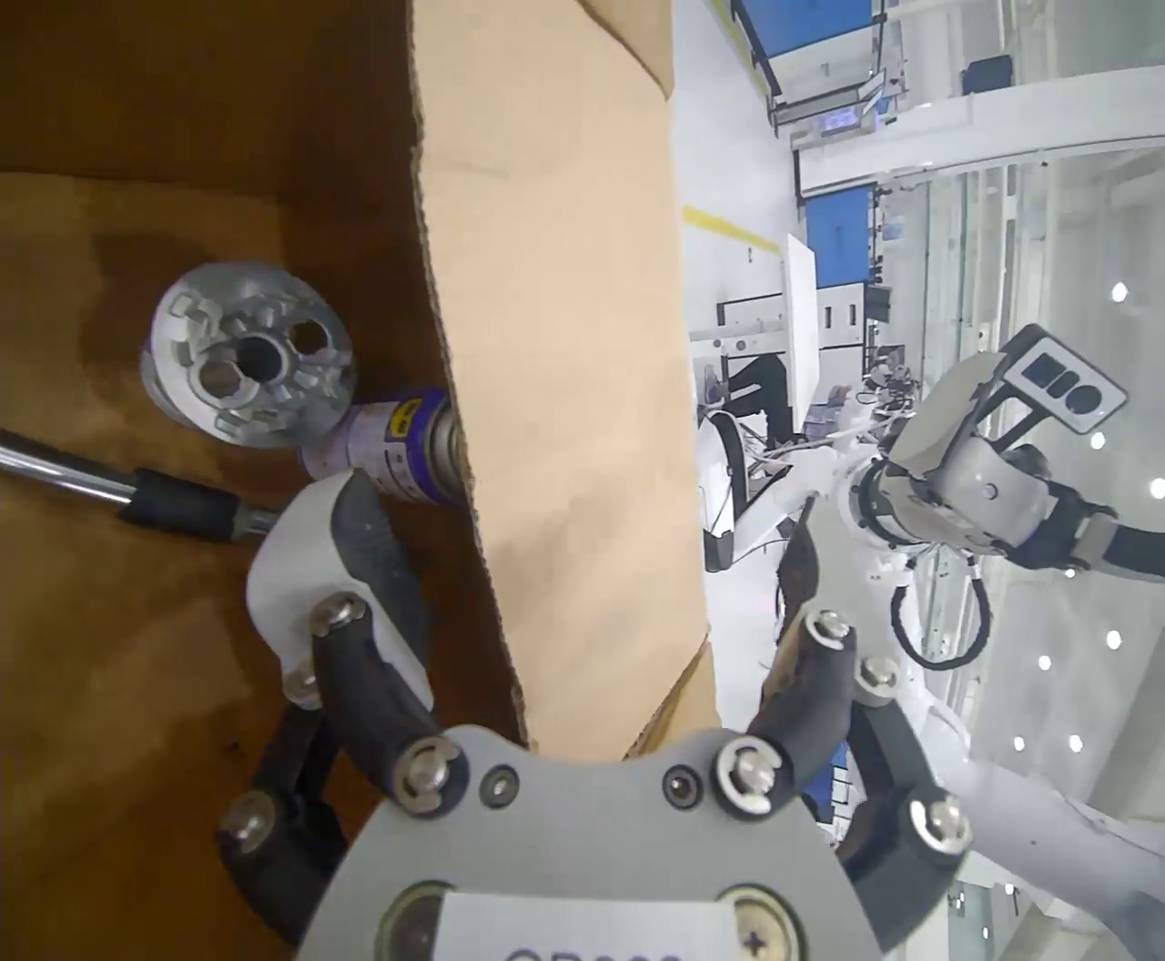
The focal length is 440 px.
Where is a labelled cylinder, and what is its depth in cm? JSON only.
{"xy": [401, 440], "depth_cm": 15.6}
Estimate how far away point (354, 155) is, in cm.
16.0
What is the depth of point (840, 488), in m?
0.32
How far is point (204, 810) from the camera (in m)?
0.15
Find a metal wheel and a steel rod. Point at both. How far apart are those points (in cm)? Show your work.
Metal wheel: pixel (245, 355), depth ≈ 13.3 cm
Steel rod: pixel (126, 490), depth ≈ 13.5 cm
Gap across the image ≈ 6.2 cm
Depth gap = 13.5 - 13.3 = 0.2 cm
Straight-line distance = √(gap across the image² + depth gap²) = √(6.2² + 0.2²) = 6.2 cm
